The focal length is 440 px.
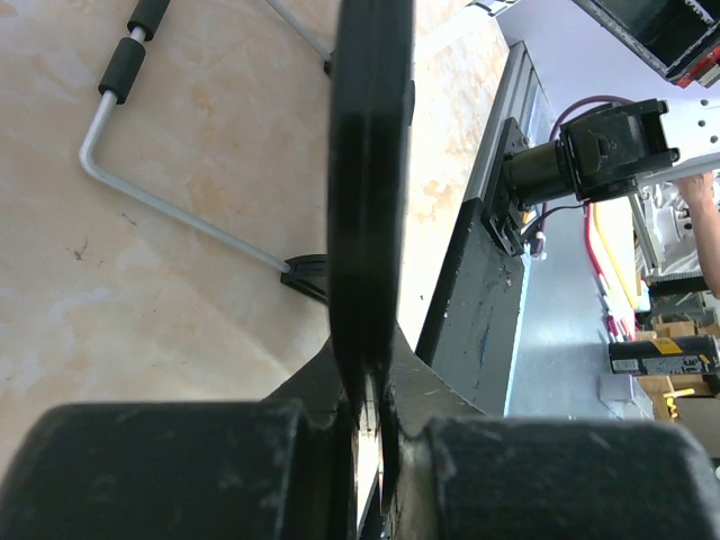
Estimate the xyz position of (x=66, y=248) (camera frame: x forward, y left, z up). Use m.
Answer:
(0.156, 0.107, 0.008)

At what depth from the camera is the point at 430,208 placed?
367 millimetres

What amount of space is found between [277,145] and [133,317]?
4.80 inches

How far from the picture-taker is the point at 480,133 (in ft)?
1.595

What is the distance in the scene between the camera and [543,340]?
52.0 cm

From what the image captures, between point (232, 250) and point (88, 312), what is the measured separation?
0.068 m

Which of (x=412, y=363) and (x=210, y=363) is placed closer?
(x=412, y=363)

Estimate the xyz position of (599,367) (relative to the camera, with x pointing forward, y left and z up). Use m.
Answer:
(0.694, -0.371, -0.154)

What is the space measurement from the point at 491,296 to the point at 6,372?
1.202 ft

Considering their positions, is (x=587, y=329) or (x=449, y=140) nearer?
(x=449, y=140)

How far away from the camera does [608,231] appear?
88.4 cm

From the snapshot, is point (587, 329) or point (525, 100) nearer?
point (525, 100)

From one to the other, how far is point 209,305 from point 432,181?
9.50 inches

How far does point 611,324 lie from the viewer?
2.607 ft

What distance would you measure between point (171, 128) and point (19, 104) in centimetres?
5.5

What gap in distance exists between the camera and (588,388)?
63.0 centimetres

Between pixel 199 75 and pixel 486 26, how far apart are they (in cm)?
48.5

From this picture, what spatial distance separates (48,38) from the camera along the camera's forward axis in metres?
0.163

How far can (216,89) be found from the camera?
21.8cm

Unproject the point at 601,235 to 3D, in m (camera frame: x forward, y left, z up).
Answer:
(0.841, -0.454, 0.068)

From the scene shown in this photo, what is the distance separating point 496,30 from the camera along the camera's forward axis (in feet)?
1.974

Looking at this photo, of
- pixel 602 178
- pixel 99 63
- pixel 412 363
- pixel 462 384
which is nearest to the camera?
pixel 412 363

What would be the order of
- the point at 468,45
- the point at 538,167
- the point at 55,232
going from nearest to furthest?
the point at 55,232, the point at 538,167, the point at 468,45
